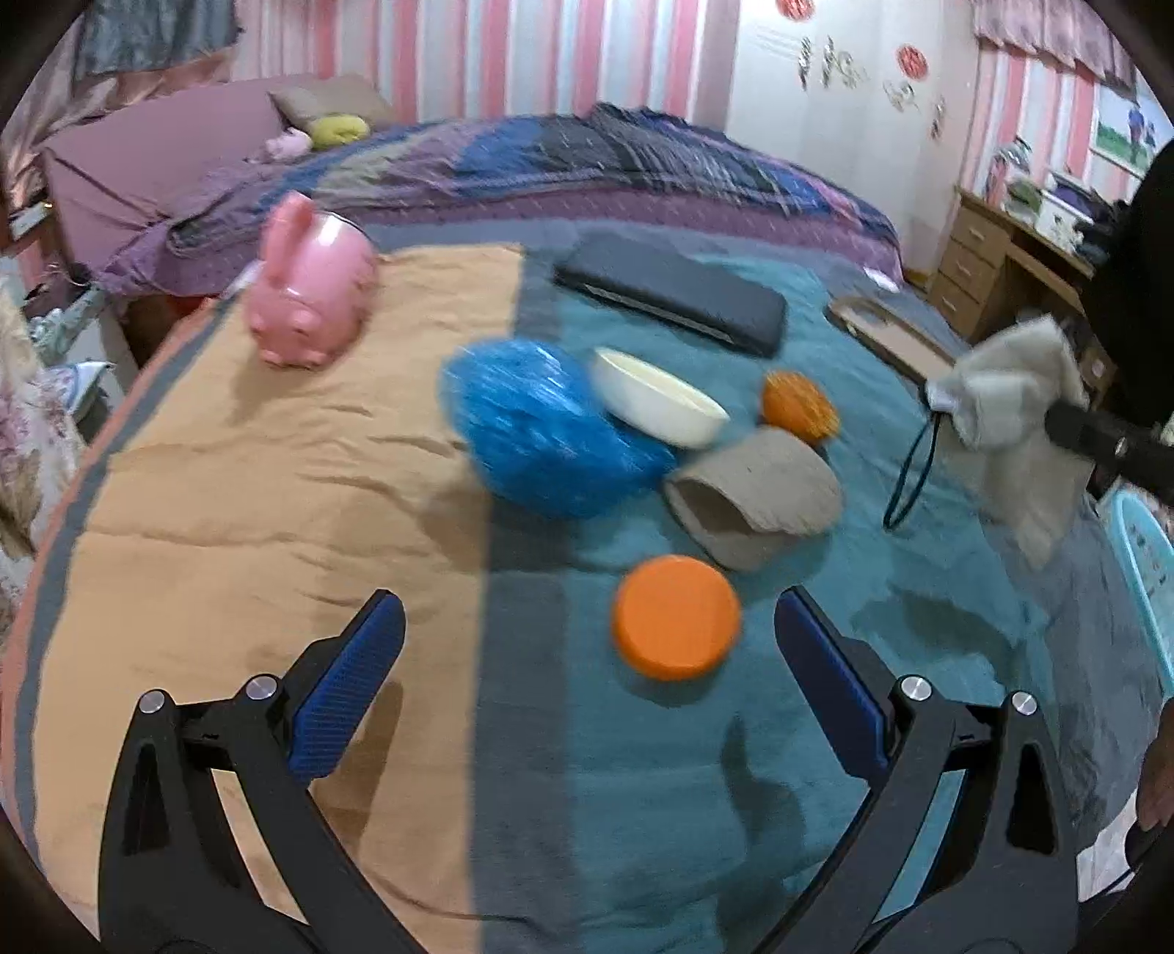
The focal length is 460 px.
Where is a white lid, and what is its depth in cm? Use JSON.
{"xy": [656, 396], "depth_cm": 16.3}
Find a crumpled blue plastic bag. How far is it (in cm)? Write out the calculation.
Pixel: (543, 430)
Edge pixels: (454, 356), (621, 502)
Size in pixels = √((621 - 454)² + (502 - 356)²) = 222 px
Real size ≈ 7.8 cm
Depth = focal length · real size / size in pixels = 460 · 7.8 / 222 = 16.2 cm
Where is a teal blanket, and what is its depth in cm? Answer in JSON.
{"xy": [660, 770], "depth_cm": 10.5}
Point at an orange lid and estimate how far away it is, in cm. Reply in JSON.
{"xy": [676, 618], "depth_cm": 12.6}
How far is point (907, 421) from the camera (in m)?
0.220
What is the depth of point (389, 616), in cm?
10.1
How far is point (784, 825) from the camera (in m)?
0.089
